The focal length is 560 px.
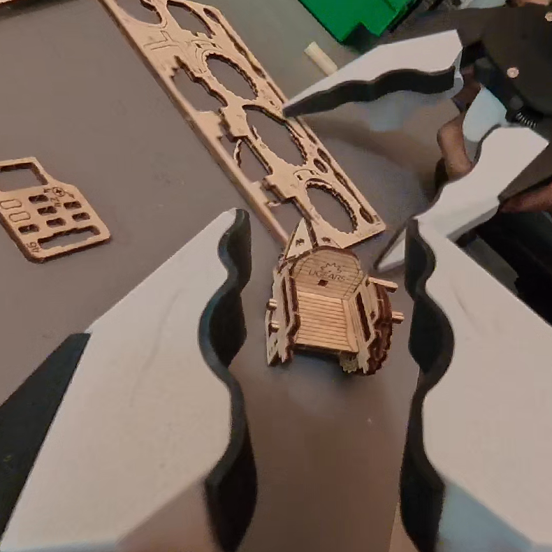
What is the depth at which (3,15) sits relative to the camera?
0.22 meters

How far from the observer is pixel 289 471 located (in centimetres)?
18.2

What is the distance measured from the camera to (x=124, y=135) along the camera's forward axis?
0.737ft

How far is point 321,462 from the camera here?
19.1 cm

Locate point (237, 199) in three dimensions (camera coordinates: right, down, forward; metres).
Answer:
(-0.015, -0.034, 0.247)

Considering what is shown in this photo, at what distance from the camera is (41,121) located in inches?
7.94

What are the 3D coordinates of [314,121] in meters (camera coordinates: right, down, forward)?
(0.026, -0.094, 0.339)

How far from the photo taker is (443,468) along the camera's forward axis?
0.229 feet

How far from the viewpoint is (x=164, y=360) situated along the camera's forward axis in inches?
3.56

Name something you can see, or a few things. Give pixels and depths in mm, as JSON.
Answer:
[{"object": "partly built wooden model", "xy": [328, 310], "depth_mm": 203}]

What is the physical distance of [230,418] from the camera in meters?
0.08
